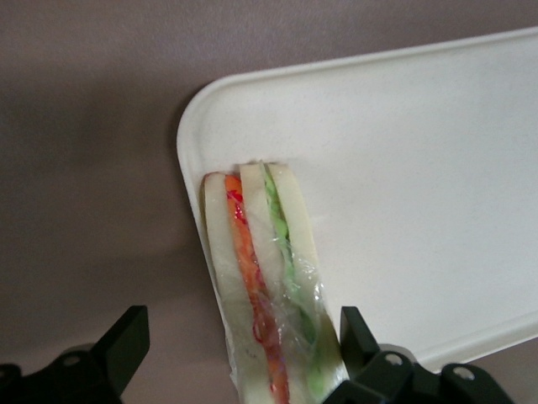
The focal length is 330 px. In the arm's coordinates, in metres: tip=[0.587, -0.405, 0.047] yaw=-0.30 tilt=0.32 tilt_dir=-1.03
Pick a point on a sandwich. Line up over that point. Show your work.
Sandwich: at (261, 279)
Spot straight below the gripper: (247, 310)
Offset right in the picture ≈ 0.006 m
Offset up in the picture ≈ 0.024 m
Picture right, in the arm's axes = (cos(yaw), sin(yaw)) = (cos(-0.30), sin(-0.30)) = (0.955, -0.296)
Picture up, in the arm's axes = (-sin(yaw), cos(yaw)) = (0.296, 0.955)
Move = offset right · picture right + offset up · picture up = 0.006 · (0.955, -0.296) + 0.024 · (0.296, 0.955) = (0.013, 0.021) m
Goal = tip + move = (0.587, -0.405) + (0.013, 0.021) = (0.600, -0.384) m
Length of the move = √(0.013² + 0.021²) = 0.025 m
Lined up before the move (within 0.02 m)? 0.025 ≥ 0.02, so no
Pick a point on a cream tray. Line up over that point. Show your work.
Cream tray: at (421, 169)
Spot straight below the gripper: (247, 310)
Offset right in the picture ≈ 0.126 m
Offset up in the picture ≈ 0.052 m
Picture right, in the arm's axes = (cos(yaw), sin(yaw)) = (cos(-0.30), sin(-0.30)) = (0.955, -0.296)
Picture up, in the arm's axes = (-sin(yaw), cos(yaw)) = (0.296, 0.955)
Move = offset right · picture right + offset up · picture up = 0.126 · (0.955, -0.296) + 0.052 · (0.296, 0.955) = (0.136, 0.012) m
Goal = tip + move = (0.587, -0.405) + (0.136, 0.012) = (0.723, -0.393) m
Length of the move = √(0.136² + 0.012²) = 0.137 m
Lined up before the move (within 0.02 m)? 0.137 ≥ 0.02, so no
